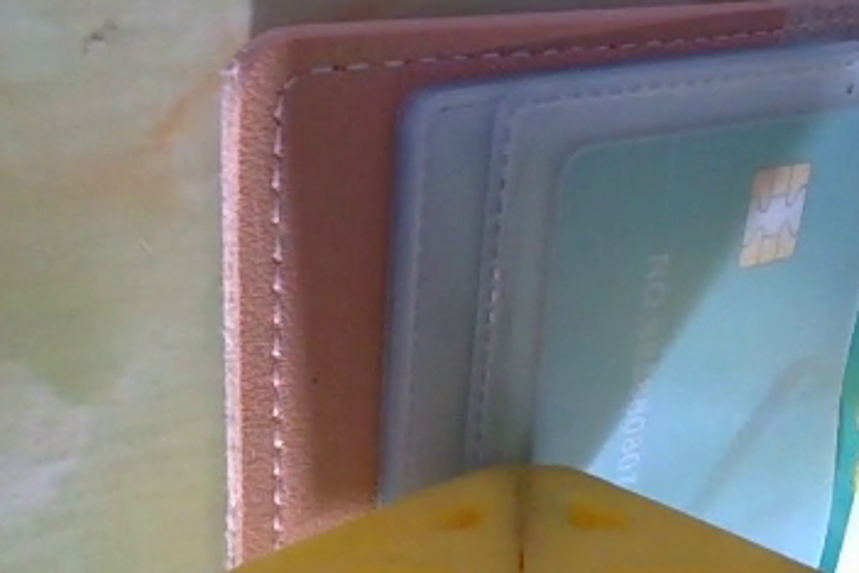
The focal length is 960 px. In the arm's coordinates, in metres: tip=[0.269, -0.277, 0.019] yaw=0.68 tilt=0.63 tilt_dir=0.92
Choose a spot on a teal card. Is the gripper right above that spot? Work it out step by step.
Teal card: at (708, 304)
Spot straight below the gripper: (522, 456)
Error right in the picture ≈ 0.021 m
Error up in the picture ≈ 0.012 m
Picture right, in the arm's axes = (cos(yaw), sin(yaw)) = (cos(0.68), sin(0.68)) = (0.778, 0.629)
Picture up, in the arm's axes = (-sin(yaw), cos(yaw)) = (-0.629, 0.778)
Move = error right × picture right + error up × picture up = 0.021 × (0.778, 0.629) + 0.012 × (-0.629, 0.778) = (0.009, 0.023) m
Target = tip + move = (0.269, -0.277) + (0.009, 0.023) = (0.278, -0.254) m
Distance to move = √(0.009² + 0.023²) = 0.025 m
Lined up (within 0.02 m)? 0.025 ≥ 0.02, so no
